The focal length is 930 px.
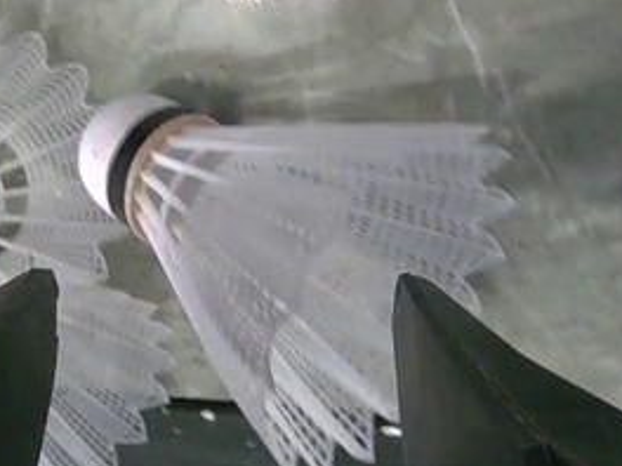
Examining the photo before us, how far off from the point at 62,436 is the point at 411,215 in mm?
126

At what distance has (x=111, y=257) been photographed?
23.1 centimetres

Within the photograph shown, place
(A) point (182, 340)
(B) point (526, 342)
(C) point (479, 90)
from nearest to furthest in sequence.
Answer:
(C) point (479, 90) → (B) point (526, 342) → (A) point (182, 340)

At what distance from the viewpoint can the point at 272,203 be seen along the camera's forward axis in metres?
0.167

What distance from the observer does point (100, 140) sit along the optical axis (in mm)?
177

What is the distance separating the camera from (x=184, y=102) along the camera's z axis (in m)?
0.189

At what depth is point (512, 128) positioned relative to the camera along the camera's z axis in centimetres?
15.8

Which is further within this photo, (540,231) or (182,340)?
(182,340)

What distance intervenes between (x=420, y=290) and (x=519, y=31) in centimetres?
4.5

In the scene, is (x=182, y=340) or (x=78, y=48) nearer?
(x=78, y=48)

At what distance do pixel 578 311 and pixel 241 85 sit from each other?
7.7 centimetres

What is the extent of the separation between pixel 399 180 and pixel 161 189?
43mm

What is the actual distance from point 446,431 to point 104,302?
15.7 cm

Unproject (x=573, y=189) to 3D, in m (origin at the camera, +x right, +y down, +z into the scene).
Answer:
(0.044, -0.008, 0.160)

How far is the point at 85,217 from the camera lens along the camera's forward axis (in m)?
0.225

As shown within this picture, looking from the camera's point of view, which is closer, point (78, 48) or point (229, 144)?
point (229, 144)

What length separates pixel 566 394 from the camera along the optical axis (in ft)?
0.313

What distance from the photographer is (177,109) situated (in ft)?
0.588

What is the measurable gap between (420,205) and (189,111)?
0.049 m

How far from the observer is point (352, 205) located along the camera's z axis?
0.169 metres

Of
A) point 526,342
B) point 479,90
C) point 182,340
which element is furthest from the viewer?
point 182,340

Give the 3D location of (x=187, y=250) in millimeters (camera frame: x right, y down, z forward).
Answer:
(-22, 3, 166)

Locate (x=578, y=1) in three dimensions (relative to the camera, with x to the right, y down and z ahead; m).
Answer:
(0.040, -0.035, 0.139)
